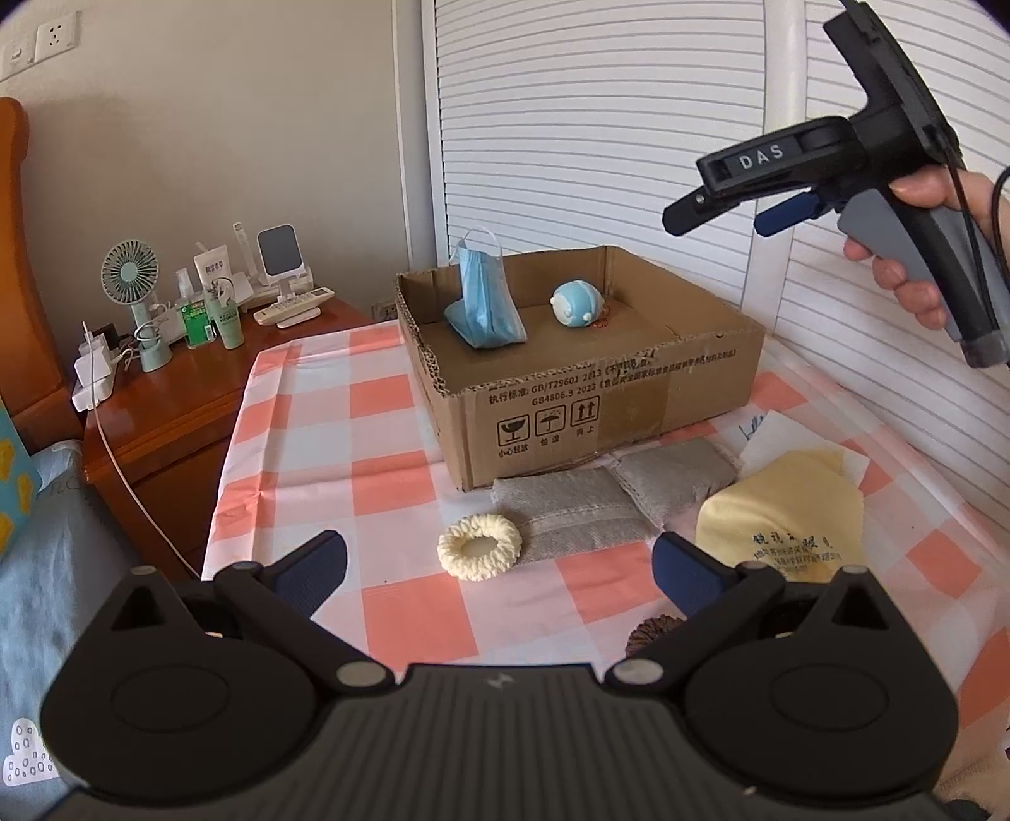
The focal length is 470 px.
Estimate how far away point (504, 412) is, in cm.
27.1
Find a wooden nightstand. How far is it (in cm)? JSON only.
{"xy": [170, 420], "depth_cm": 48.3}
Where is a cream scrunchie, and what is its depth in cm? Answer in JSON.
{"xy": [471, 568], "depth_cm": 24.1}
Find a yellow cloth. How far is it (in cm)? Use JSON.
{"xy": [794, 517], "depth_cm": 22.4}
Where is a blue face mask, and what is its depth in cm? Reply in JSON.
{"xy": [485, 317], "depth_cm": 40.2}
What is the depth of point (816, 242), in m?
0.410
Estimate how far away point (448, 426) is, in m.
0.271
